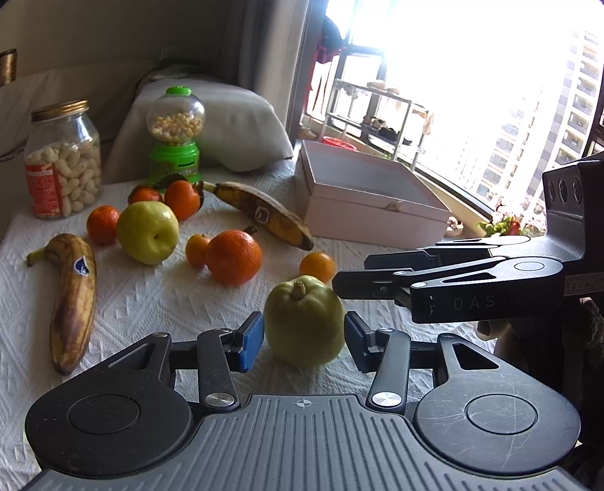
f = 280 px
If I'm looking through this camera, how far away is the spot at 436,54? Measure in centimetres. 182.2
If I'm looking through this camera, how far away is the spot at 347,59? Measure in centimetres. 269.2
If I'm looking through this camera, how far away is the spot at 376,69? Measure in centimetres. 230.6
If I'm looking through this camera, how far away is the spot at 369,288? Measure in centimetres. 14.9
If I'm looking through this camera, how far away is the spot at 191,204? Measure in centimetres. 30.7
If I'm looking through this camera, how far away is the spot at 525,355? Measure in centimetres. 12.7
